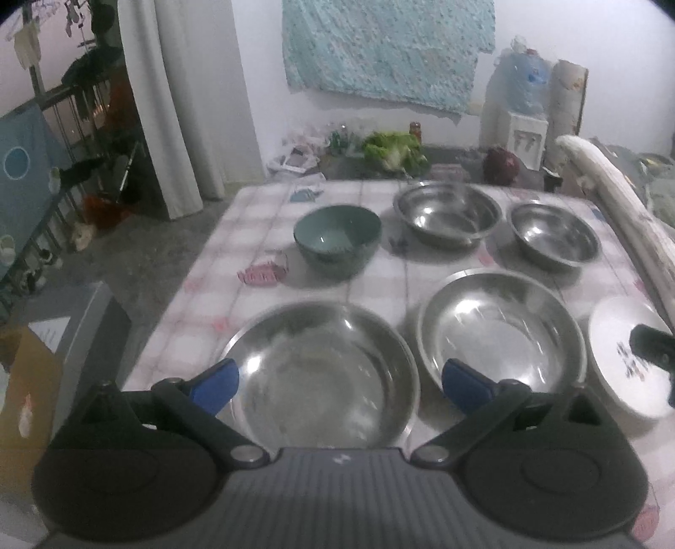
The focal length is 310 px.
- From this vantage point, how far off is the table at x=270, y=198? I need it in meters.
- Around 0.596 meters.
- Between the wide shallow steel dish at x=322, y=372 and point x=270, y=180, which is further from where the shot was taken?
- Point x=270, y=180 sits farther back.
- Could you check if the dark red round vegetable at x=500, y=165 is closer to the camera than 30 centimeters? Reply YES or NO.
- NO.
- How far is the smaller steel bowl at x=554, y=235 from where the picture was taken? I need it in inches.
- Roughly 16.6 inches from the viewpoint.
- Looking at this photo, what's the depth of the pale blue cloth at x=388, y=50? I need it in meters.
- Estimated at 1.568 meters.
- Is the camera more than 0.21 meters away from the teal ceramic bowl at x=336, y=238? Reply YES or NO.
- YES.
